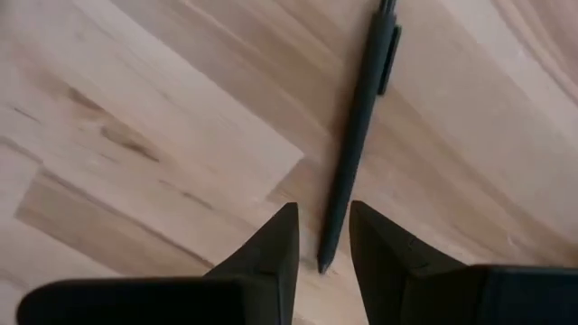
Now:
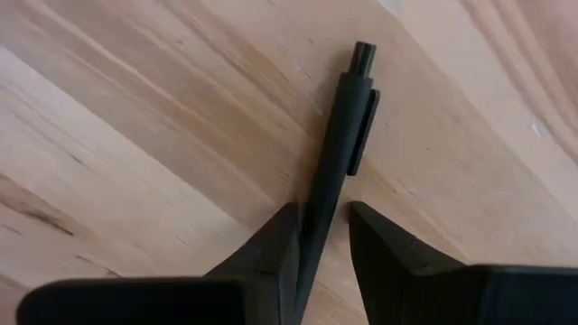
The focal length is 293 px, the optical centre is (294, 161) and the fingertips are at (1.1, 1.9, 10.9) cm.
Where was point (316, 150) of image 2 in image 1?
[353, 79]
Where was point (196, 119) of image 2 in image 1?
[259, 56]
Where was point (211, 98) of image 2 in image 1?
[271, 38]
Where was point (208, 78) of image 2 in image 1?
[266, 20]
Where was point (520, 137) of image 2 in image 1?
[507, 60]
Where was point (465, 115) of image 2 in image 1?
[464, 43]
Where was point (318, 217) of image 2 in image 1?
[353, 140]
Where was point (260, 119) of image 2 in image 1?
[310, 55]
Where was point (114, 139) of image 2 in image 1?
[194, 76]
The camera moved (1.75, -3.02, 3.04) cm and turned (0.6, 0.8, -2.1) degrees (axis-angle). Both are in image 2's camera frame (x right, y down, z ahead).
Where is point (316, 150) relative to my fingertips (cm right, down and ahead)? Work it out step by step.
In image 1: (353, 79)
Lens distortion: small
With the camera's turn undone = (353, 79) rotated by (-0.6, -0.8, 2.1) degrees = (351, 85)
Disparity in y = 85 - 150 = -65 px
Pixels from centre = 85 - 161 = -76 px
Depth = (focal length × move down - pixels from centre × move ahead) / disparity = (293 × (-3.02) - (-76) × 3.04) / (-65) = (-884.86 - (-231.04)) / (-65) = -653.82 / (-65) = 10.1 cm
Right of the camera = (x - centre x) × depth / focal length = (316 - 294) × 10.1 / 293 = 0.8 cm
Down from the camera = (y - centre y) × depth / focal length = (150 - 161) × 10.1 / 293 = -0.4 cm
From the fingertips = (right, down, depth) - fingertips = (0.8, -0.4, 10.1) - (1.1, 1.9, 10.9) = (-0.3, -2.3, -0.8) cm
Would the fingertips close on that exact spot? no
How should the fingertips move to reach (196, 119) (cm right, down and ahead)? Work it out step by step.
In image 1: (259, 56)
Lens distortion: small
With the camera's turn undone = (259, 56) rotated by (-0.6, -0.8, 2.1) degrees = (259, 58)
Disparity in x = 259 - 196 = 63 px
Pixels from centre = 259 - 294 = -35 px
Depth = (focal length × move right - pixels from centre × move ahead) / disparity = (293 × 1.75 - (-35) × 3.04) / 63 = (512.75 - (-106.4)) / 63 = 619.15 / 63 = 9.8 cm
Right of the camera = (x - centre x) × depth / focal length = (196 - 294) × 9.8 / 293 = -3.3 cm
Down from the camera = (y - centre y) × depth / focal length = (119 - 161) × 9.8 / 293 = -1.4 cm
From the fingertips = (right, down, depth) - fingertips = (-3.3, -1.4, 9.8) - (1.1, 1.9, 10.9) = (-4.4, -3.3, -1.1) cm
Would the fingertips close on that exact spot? no
